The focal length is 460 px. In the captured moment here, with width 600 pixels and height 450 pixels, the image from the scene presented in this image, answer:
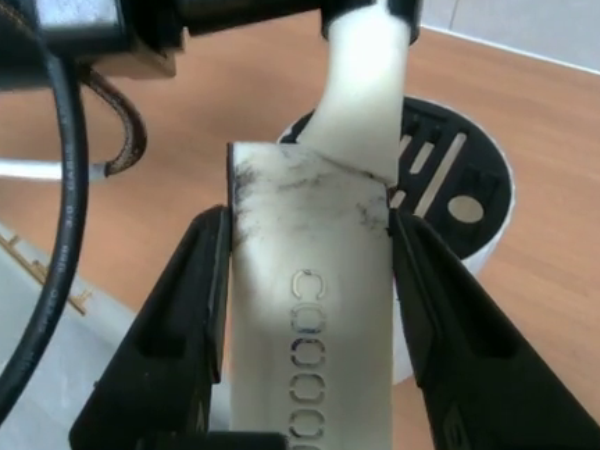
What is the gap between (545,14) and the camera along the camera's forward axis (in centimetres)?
59.1

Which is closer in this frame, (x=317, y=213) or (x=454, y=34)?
(x=317, y=213)

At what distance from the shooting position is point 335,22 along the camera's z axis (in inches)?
6.25

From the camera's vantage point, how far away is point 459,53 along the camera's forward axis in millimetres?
674

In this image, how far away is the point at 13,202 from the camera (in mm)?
562

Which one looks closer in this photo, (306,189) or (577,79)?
(306,189)

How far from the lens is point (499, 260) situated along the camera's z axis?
1.558ft

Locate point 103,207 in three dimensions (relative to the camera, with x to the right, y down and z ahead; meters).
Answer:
(-0.248, -0.022, 0.554)

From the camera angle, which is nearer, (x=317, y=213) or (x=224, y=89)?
(x=317, y=213)

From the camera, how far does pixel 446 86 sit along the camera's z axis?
0.653 m

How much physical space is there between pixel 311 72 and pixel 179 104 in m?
0.209

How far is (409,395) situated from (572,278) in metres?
0.216

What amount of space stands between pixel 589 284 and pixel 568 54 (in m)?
0.329

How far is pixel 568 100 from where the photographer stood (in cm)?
62.7

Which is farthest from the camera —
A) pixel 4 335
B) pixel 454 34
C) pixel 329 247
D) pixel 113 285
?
pixel 4 335

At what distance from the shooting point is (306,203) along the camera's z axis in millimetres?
146

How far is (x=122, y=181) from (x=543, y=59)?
0.594 meters

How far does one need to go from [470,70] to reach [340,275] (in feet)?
2.040

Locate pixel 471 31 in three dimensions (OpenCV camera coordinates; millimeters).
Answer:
(244, -277, 657)

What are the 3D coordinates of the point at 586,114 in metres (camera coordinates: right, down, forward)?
(0.376, -0.145, 0.610)

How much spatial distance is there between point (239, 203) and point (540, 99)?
62.0 cm

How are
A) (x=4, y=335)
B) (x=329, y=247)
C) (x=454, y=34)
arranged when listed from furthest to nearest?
(x=4, y=335)
(x=454, y=34)
(x=329, y=247)

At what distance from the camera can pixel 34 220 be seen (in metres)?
0.542
